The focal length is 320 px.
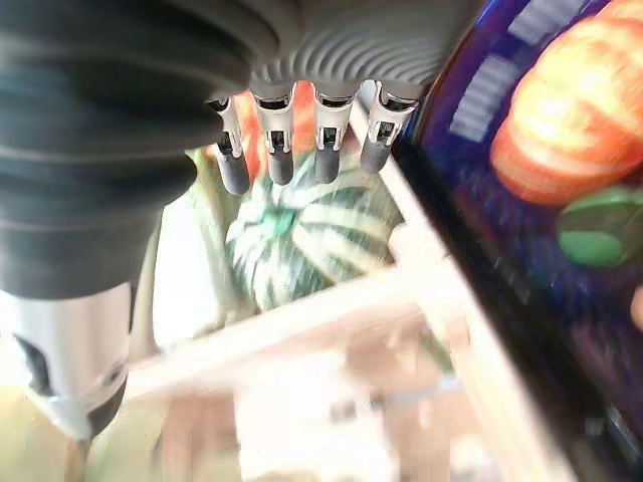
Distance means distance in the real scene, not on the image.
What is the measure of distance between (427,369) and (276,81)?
365 millimetres

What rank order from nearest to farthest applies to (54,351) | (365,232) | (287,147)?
1. (54,351)
2. (287,147)
3. (365,232)

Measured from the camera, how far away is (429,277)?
0.27 meters

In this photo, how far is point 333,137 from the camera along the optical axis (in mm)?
152

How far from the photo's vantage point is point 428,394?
35.5 cm

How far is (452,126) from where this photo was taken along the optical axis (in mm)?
428

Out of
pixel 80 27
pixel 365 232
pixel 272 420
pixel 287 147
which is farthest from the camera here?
pixel 272 420

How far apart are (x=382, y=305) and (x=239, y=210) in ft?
0.79

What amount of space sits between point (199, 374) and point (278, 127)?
283 millimetres

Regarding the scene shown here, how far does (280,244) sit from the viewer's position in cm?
36.7

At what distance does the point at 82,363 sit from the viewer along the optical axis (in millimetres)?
66

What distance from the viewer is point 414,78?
86 millimetres

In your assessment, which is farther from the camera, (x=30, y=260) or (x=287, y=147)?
(x=287, y=147)

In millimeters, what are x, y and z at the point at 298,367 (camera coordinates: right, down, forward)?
(-10, 139, 398)

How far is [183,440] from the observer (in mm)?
379

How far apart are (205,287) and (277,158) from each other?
28.3 centimetres

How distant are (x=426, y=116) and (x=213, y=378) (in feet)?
1.35

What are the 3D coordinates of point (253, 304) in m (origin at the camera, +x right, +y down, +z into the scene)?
(-0.063, 0.056, 0.372)

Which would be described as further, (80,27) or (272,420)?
(272,420)

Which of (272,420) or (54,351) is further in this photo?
(272,420)

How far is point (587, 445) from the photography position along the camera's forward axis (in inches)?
8.40

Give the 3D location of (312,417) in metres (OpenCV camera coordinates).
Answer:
(0.007, 0.202, 0.397)

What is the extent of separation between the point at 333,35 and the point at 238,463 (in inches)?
18.80
